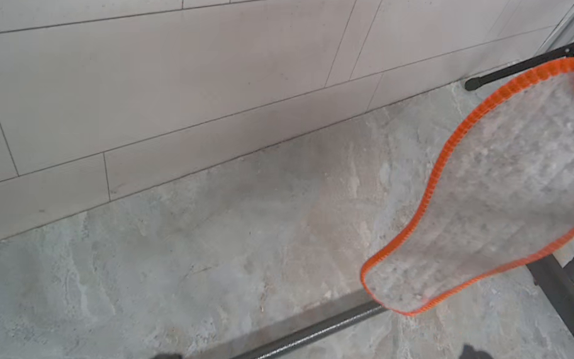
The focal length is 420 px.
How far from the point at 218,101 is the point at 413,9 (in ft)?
0.775

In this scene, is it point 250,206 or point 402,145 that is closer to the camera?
point 250,206

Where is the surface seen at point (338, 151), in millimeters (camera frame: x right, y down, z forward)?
(65, -33, 510)

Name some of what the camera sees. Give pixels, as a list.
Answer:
- mesh insole (507, 188)

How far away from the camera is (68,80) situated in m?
0.300

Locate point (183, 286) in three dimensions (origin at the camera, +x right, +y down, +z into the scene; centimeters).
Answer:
(-8.6, 8.4, 38.8)

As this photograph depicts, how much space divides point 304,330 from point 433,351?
129 mm

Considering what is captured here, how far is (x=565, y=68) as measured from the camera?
0.526 feet

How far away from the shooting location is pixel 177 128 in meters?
0.391

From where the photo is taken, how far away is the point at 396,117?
56.8 cm

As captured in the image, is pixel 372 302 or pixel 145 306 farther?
pixel 372 302

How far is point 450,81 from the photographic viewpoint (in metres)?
0.645

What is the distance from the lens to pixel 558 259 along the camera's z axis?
1.638 feet

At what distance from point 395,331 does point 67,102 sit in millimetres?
333

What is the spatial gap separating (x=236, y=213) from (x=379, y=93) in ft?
0.823

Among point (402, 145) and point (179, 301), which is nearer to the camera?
point (179, 301)

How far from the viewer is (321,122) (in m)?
0.526

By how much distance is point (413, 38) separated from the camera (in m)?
0.489
